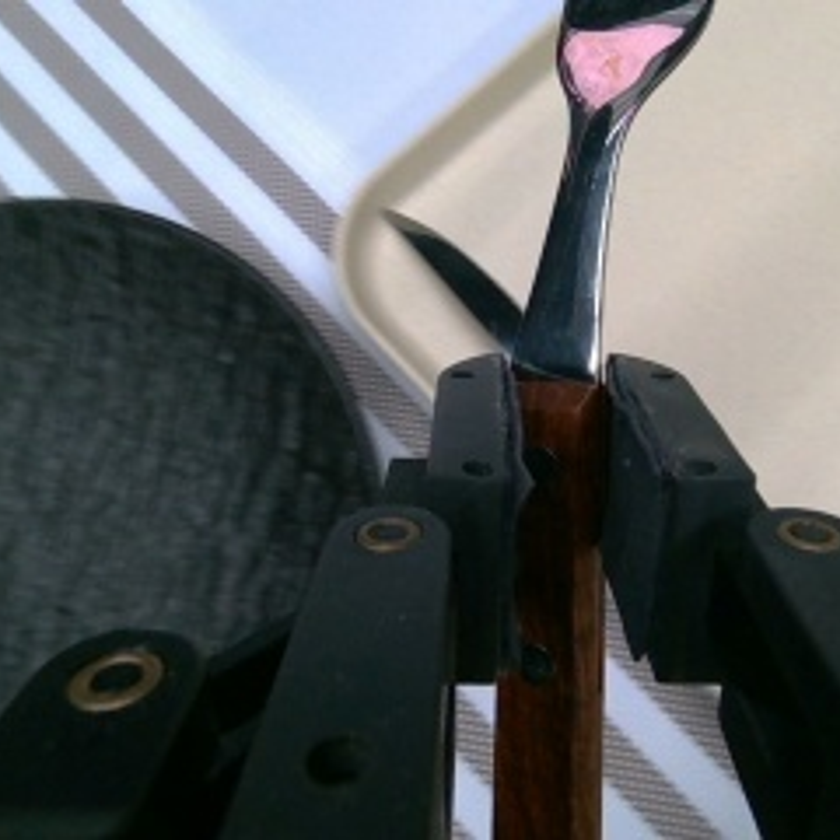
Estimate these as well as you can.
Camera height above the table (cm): 20.7
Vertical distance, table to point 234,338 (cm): 1.7
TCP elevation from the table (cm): 9.4
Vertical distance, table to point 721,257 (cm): 0.0
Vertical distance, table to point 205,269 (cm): 2.0
